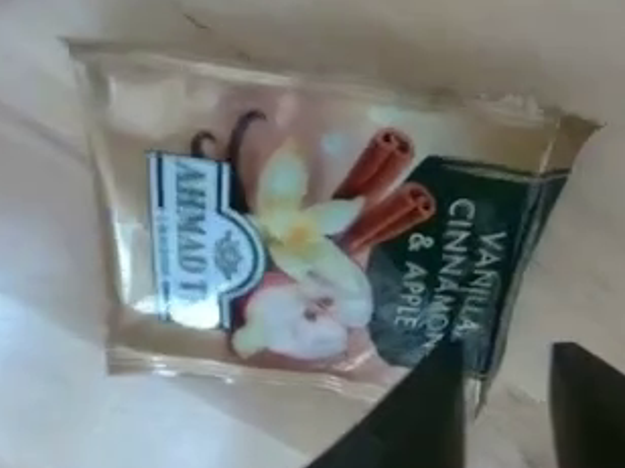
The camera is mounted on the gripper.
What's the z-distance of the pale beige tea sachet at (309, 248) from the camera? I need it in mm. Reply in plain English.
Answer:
Seen from the camera, the pale beige tea sachet at (309, 248) lies at a depth of 110 mm.
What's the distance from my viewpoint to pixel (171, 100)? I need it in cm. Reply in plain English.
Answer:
Pixel (171, 100) appears at a camera distance of 10.6 cm.
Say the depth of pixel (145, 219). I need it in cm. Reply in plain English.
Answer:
From where the picture was taken, pixel (145, 219) is about 11.4 cm away.
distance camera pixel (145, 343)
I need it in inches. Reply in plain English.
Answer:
From the lens, pixel (145, 343) is about 5.0 in away.
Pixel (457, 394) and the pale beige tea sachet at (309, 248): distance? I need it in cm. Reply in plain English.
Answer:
The distance of pixel (457, 394) from the pale beige tea sachet at (309, 248) is about 3.6 cm.
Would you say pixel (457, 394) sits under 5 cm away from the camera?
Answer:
No.
